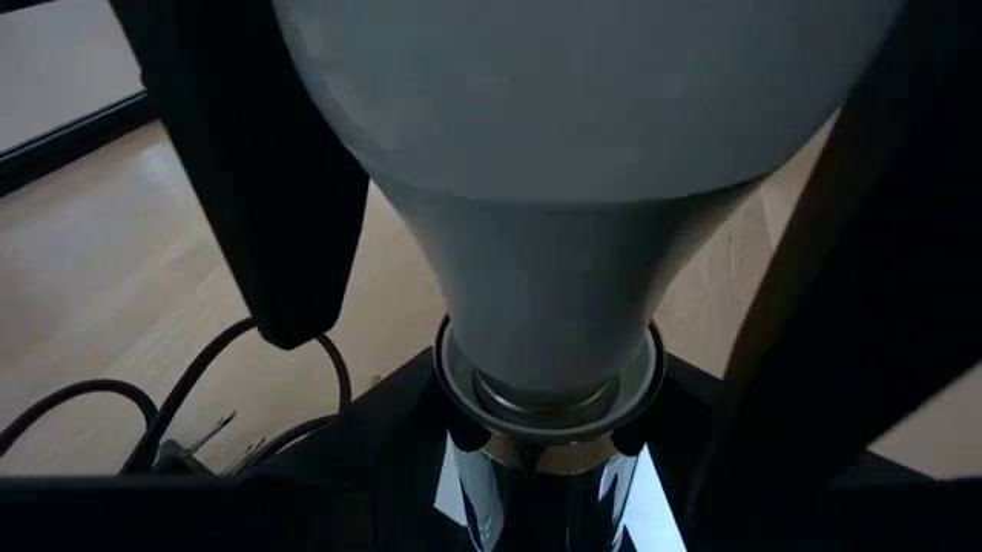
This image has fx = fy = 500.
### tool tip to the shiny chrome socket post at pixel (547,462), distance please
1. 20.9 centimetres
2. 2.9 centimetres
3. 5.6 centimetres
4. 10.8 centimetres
2.

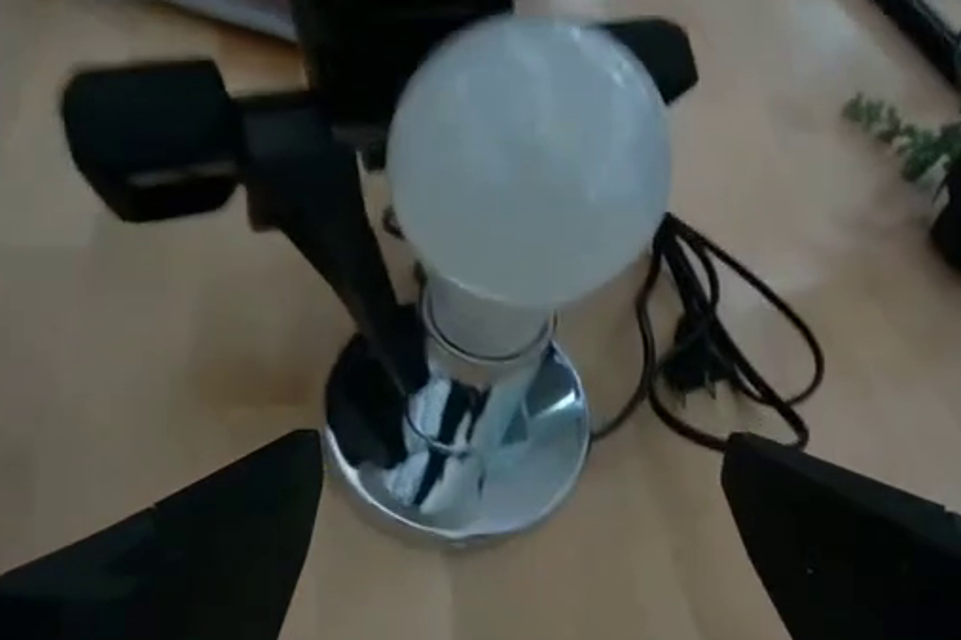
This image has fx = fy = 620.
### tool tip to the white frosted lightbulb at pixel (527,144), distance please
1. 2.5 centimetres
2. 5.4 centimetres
2.

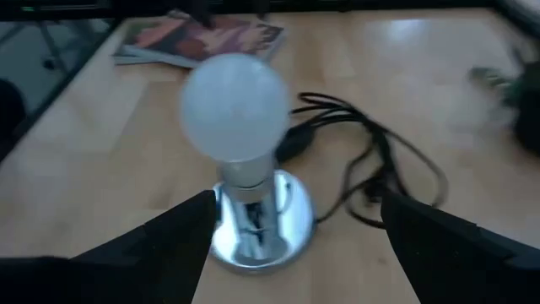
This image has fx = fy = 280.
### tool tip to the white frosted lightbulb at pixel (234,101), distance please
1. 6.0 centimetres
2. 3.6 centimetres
1.

